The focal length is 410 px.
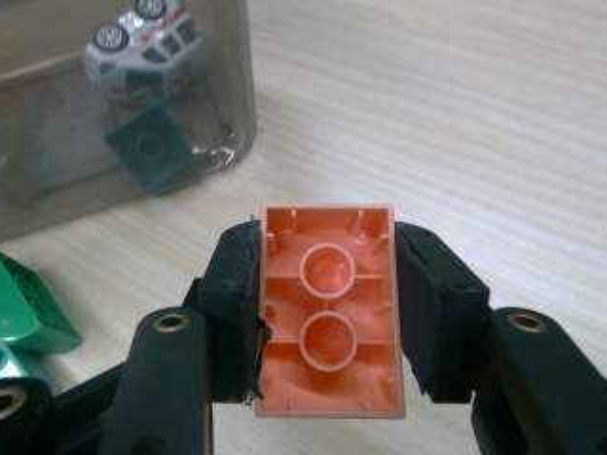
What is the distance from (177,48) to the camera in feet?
0.709

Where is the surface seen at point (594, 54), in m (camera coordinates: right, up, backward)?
(0.172, 0.103, -0.248)

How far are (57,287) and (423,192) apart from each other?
186 millimetres

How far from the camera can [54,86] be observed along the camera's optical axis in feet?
0.826

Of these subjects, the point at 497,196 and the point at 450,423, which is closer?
the point at 450,423

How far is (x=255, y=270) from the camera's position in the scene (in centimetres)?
8.5

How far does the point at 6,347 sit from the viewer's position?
16.2 cm

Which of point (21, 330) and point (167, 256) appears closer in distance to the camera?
point (21, 330)

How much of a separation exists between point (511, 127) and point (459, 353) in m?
0.188

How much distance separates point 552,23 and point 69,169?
30.3 centimetres

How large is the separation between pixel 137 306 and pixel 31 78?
177mm

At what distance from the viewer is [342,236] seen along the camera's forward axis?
0.348 ft

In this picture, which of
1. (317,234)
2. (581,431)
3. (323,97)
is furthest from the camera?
(323,97)

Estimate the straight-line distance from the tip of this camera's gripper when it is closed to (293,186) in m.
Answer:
0.106

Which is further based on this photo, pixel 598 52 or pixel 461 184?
pixel 598 52

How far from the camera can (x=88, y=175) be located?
0.219 m

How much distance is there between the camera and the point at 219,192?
0.704ft

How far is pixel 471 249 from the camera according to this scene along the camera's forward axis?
195mm

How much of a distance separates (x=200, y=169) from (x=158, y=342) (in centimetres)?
15.4

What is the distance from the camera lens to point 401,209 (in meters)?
0.206

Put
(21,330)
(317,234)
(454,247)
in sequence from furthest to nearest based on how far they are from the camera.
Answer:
(454,247)
(21,330)
(317,234)

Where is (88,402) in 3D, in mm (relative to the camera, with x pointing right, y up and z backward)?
(-33, -27, -62)

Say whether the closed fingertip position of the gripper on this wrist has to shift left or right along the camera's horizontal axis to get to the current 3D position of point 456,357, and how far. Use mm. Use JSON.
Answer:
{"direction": "right", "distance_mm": 23}

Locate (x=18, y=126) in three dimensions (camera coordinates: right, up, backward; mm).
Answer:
(-171, 61, -239)

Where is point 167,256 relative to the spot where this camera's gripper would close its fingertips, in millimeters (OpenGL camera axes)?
(-71, -8, -86)

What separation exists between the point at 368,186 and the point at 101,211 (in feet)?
0.455

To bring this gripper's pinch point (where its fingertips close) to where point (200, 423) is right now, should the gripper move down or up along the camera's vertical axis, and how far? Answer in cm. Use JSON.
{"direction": "down", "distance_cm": 1.7}
